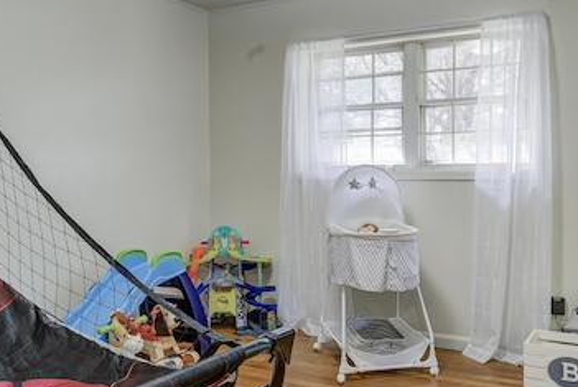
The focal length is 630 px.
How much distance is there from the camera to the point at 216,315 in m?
4.65

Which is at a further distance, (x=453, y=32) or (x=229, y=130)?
(x=229, y=130)

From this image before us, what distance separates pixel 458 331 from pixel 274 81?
2.27 meters

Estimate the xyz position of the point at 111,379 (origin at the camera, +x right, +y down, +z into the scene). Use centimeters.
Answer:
(-56, 59, 200)

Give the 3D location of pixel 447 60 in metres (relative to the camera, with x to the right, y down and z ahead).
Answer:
(1.05, -0.88, 4.17)

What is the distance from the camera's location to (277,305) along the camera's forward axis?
464 centimetres

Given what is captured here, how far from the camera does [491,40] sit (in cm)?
383

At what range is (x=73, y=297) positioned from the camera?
3.85 metres

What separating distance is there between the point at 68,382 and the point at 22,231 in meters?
1.79

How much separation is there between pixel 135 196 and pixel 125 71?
86 cm

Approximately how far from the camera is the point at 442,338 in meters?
4.13

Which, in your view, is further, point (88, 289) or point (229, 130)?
point (229, 130)

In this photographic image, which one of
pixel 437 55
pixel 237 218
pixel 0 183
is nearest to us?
pixel 0 183

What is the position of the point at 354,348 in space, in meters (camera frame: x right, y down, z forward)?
(0.40, 0.94, 3.78)

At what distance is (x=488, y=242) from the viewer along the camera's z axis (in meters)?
3.81

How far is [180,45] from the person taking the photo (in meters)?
4.85

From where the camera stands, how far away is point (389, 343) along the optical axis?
3.88 metres

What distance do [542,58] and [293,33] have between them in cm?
182

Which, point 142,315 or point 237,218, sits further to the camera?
point 237,218

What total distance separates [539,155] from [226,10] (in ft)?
8.83

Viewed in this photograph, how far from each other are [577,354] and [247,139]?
2.82 meters

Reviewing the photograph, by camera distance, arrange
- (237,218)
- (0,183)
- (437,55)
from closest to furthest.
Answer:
1. (0,183)
2. (437,55)
3. (237,218)

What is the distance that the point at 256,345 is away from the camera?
162 cm
